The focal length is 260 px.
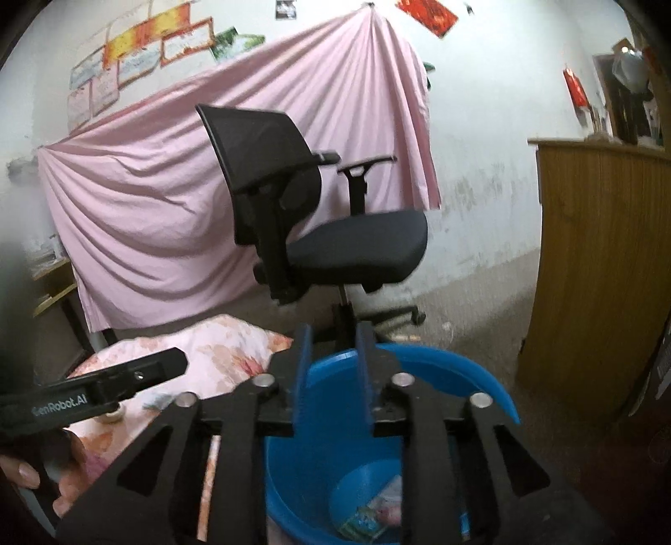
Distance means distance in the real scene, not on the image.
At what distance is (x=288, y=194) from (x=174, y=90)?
2.353 ft

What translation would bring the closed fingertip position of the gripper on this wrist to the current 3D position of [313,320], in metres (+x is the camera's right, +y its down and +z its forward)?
(-0.083, 0.218, 1.090)

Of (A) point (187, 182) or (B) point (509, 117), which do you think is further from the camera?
(B) point (509, 117)

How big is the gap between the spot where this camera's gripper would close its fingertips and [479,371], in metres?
0.222

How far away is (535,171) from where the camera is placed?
1.208m

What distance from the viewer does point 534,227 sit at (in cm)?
133.5

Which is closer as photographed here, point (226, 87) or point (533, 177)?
point (226, 87)

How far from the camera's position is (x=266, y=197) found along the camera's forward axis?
18.56 inches

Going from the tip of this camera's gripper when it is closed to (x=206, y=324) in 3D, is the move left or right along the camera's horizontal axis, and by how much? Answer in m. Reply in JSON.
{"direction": "left", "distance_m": 0.176}

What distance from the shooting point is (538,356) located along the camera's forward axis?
0.512m

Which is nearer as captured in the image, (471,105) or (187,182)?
(187,182)

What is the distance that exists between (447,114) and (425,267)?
80.3 cm

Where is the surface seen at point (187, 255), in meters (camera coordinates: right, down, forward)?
(-0.599, -0.049, 0.963)

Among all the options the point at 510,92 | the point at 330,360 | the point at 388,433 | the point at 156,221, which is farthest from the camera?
the point at 510,92

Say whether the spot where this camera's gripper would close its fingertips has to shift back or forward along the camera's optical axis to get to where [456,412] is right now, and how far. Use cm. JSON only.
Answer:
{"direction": "back", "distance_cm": 6.4}

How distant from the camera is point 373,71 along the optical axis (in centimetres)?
87.8

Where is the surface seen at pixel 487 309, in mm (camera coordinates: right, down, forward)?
(727, 195, 1034)

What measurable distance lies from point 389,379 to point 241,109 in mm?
881

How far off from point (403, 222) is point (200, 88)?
94.2 centimetres

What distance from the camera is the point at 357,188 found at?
36.48 inches

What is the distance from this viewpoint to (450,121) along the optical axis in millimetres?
1039

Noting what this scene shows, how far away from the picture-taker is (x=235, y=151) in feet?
1.941

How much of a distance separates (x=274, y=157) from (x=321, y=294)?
0.654m

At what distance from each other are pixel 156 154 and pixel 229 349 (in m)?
0.967

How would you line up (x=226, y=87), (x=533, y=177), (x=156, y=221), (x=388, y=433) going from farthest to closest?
(x=533, y=177), (x=156, y=221), (x=226, y=87), (x=388, y=433)

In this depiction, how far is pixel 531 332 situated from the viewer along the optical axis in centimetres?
53.6

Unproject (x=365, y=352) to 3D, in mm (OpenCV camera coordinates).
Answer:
(14, 33, 98)
